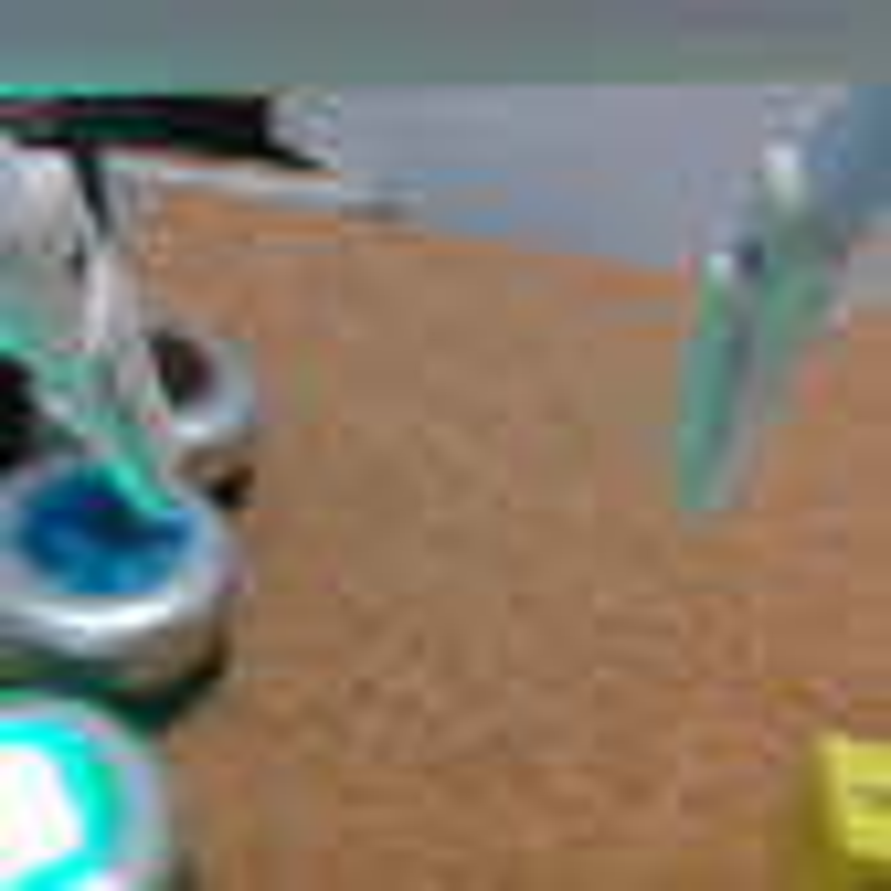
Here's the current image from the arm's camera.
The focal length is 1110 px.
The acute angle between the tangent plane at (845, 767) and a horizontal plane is 3°.
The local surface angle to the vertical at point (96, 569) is 71°.
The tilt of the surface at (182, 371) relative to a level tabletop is 5°.
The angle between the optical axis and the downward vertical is 53°.
